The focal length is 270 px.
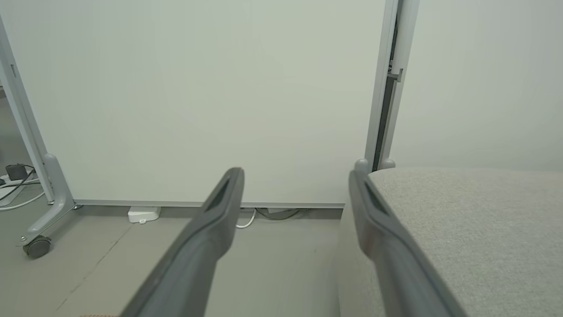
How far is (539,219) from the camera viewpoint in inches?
12.35

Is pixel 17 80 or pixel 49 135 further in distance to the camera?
pixel 49 135

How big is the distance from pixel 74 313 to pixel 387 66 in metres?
0.953

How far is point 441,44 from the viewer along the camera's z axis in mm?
626

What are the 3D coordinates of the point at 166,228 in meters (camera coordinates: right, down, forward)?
(-0.373, 0.229, 0.873)

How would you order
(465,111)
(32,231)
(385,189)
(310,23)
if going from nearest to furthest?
(385,189)
(310,23)
(465,111)
(32,231)

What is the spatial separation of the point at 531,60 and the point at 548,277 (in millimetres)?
645

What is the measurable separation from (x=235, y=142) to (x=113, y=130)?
1.157ft

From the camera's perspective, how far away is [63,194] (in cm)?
87.2

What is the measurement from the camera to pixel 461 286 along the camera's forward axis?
0.246 m

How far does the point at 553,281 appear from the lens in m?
0.231

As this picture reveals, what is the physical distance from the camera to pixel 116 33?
67.0cm

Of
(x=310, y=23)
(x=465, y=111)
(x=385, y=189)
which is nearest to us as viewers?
(x=385, y=189)

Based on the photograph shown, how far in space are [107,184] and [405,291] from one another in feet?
3.268

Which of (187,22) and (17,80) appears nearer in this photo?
(187,22)

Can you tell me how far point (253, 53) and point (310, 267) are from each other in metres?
0.582

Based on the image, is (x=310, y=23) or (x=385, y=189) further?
(x=310, y=23)

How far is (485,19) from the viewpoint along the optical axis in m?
0.591

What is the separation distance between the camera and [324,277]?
68.5cm

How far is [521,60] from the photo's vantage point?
619mm

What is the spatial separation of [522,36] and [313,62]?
0.518m

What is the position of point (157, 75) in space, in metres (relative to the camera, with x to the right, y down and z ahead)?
(-0.324, -0.216, 0.710)

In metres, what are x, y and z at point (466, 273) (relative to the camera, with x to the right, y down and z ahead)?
(0.192, 0.120, 0.257)
